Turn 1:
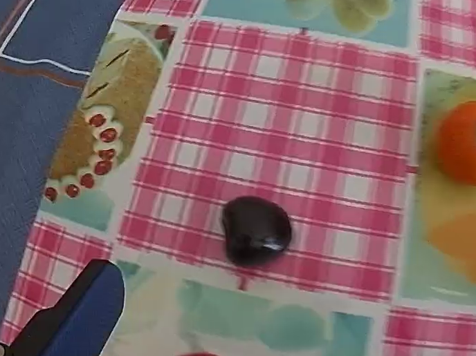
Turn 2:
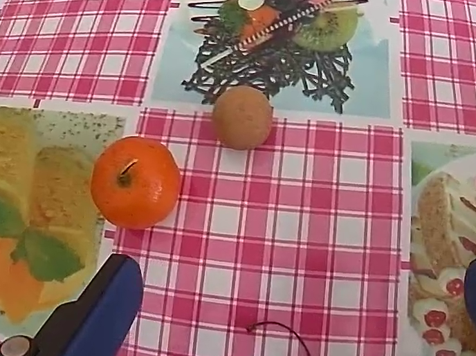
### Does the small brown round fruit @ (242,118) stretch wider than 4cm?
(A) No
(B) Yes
A

